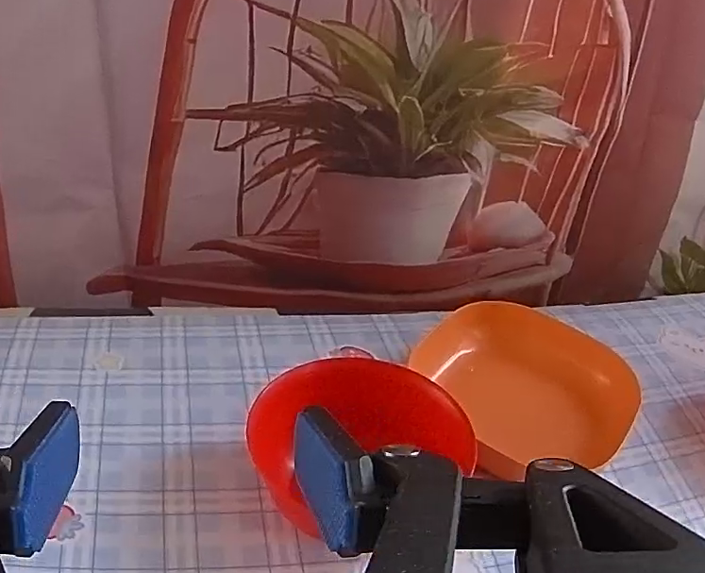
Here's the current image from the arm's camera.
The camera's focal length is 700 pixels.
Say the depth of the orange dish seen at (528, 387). 44.8 cm
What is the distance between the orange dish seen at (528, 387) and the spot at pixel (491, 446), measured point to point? 5.9 cm
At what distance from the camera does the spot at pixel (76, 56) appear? 41.3 cm
